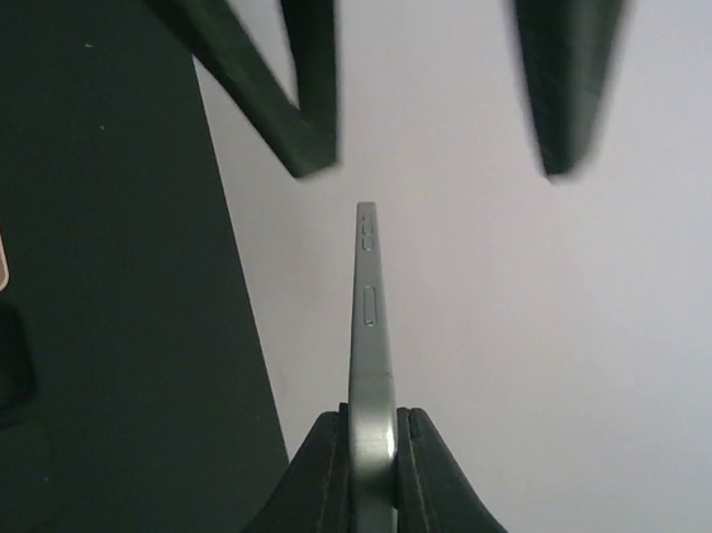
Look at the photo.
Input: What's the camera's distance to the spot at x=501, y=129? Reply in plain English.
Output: The range from the camera to the spot at x=501, y=129 is 53.9 cm.
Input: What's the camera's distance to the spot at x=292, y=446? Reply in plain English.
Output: The range from the camera to the spot at x=292, y=446 is 64.9 cm.
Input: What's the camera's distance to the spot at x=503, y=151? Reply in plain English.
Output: The range from the camera to the spot at x=503, y=151 is 54.0 cm.
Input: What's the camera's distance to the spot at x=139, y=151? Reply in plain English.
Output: The range from the camera to the spot at x=139, y=151 is 51.9 cm.
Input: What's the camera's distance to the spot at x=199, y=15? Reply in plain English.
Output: The range from the camera to the spot at x=199, y=15 is 10.9 cm.
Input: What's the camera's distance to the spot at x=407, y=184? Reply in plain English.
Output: The range from the camera to the spot at x=407, y=184 is 57.7 cm.
